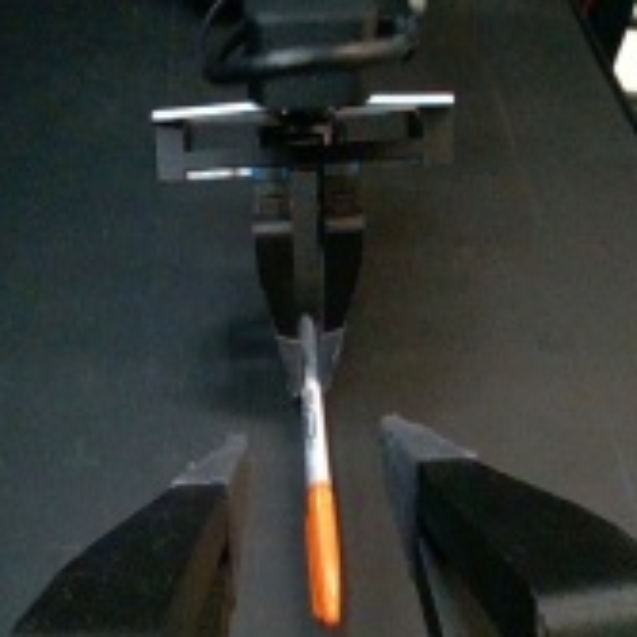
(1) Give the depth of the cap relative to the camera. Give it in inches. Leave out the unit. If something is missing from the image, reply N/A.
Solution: 11.6
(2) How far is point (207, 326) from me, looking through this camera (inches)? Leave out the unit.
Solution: 15.2
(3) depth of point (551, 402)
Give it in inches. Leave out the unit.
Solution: 14.7
